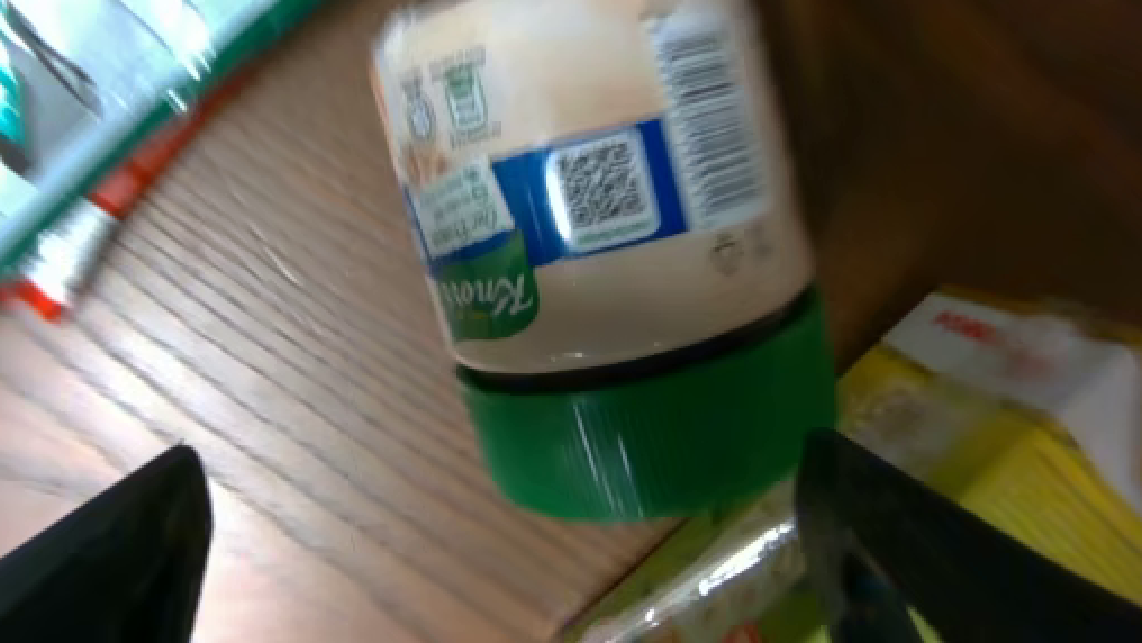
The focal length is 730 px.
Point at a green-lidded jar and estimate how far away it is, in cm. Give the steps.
Position in the image: (594, 261)
Endpoints: (430, 283), (794, 192)
Size in pixels = √((794 − 430)² + (283 − 192)²) = 375 px
Actual size ≈ 5.8 cm
Depth = focal length × actual size ÷ size in pixels = 730 × 5.8 ÷ 375 = 11.3 cm
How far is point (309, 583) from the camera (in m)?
0.175
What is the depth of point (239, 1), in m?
0.133
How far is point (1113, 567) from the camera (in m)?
0.119
